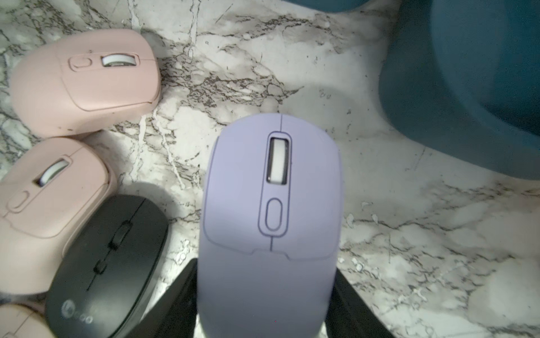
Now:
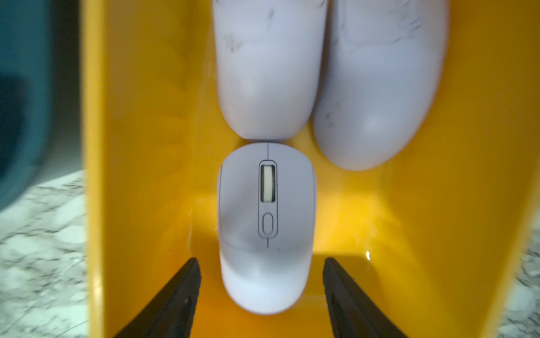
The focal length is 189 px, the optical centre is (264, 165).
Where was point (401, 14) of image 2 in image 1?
out of view
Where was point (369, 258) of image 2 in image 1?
out of view
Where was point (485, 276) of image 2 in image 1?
out of view
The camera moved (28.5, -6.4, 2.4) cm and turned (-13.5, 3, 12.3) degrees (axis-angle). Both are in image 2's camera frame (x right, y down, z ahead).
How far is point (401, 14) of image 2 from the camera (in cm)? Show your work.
In image 1: out of view, so can't triangulate
Depth by eye: about 8.4 cm
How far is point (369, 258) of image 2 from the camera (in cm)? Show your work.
In image 1: out of view, so can't triangulate
Depth by eye: about 14.0 cm
